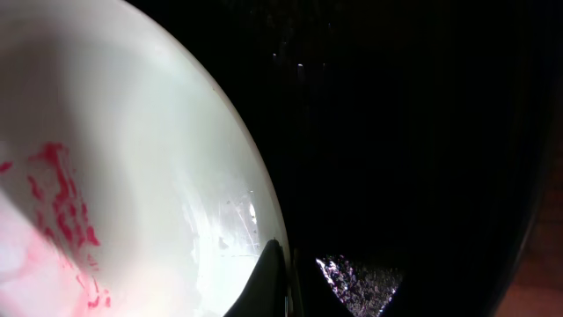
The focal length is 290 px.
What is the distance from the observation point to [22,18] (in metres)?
0.11

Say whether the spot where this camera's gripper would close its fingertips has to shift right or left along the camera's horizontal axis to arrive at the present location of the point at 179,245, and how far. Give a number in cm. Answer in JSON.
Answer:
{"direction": "left", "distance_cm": 4.0}

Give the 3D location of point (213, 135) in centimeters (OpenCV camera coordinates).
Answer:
(-2.4, -0.8, 10.2)

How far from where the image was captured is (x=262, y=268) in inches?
2.87

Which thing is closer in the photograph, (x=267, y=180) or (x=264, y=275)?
(x=264, y=275)

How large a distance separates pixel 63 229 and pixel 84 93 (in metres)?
0.06

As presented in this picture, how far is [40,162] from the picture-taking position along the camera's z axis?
121mm

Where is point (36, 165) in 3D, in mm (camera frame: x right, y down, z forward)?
(-104, 3, 122)

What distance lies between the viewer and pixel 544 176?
0.268 feet

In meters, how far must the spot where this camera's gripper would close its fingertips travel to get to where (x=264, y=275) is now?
0.03

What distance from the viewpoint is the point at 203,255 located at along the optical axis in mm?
111

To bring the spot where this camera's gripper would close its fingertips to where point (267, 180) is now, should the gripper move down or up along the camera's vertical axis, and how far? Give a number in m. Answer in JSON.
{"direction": "up", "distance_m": 0.027}

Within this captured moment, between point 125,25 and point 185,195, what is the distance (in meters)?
0.07

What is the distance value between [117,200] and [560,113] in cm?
15.3

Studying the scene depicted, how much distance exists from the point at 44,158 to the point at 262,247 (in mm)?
101

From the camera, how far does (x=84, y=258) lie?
127 mm

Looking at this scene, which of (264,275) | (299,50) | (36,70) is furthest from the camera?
(36,70)

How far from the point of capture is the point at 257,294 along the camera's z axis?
0.06 metres

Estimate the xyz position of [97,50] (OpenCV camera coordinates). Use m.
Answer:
(-0.068, -0.040, 0.106)

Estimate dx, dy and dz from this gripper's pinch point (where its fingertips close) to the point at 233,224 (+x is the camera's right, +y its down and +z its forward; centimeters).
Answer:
(-1.7, -1.0, 1.1)

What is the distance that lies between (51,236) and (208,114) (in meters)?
0.10

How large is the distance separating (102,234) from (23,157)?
4.8cm

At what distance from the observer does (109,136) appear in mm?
112

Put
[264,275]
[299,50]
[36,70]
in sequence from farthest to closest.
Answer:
[36,70] > [299,50] > [264,275]

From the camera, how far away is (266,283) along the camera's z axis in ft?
0.22

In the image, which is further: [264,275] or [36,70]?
[36,70]
